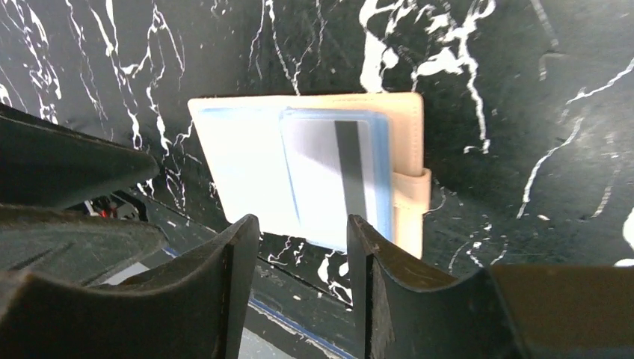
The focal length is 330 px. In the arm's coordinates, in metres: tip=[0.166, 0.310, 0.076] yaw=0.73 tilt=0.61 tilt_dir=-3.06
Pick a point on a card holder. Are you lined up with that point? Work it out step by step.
Card holder: pixel (399, 105)
Spot straight below the gripper: (343, 177)
Gap right in the image ≈ 0.024 m
Gap up in the image ≈ 0.044 m
Image right, in the arm's axes = (cos(yaw), sin(yaw)) = (cos(0.73), sin(0.73)) = (0.745, 0.667)
Image up, in the arm's axes = (-sin(yaw), cos(yaw)) = (-0.667, 0.745)
Move = gap right × image right + gap up × image up = 0.024 × (0.745, 0.667) + 0.044 × (-0.667, 0.745) = (-0.011, 0.049) m
Target = tip + move = (0.166, 0.310) + (-0.011, 0.049) = (0.155, 0.359) m
Distance to move = √((-0.011)² + 0.049²) = 0.050 m
Lined up (within 0.02 m)? 0.050 ≥ 0.02, so no
